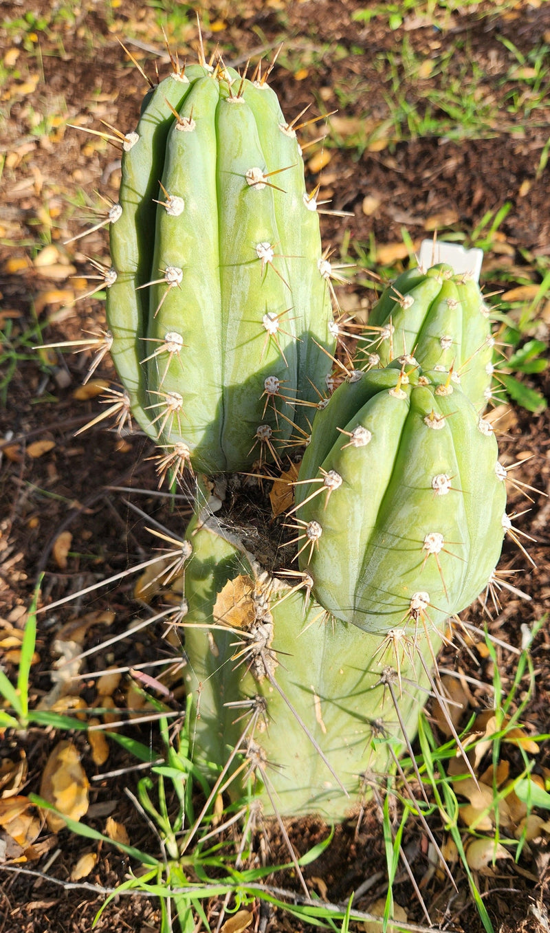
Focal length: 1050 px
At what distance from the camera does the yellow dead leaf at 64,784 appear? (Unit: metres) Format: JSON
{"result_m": 0.471}

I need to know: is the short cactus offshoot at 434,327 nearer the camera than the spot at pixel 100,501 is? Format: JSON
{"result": true}

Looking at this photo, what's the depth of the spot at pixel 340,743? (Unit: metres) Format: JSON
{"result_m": 0.421}

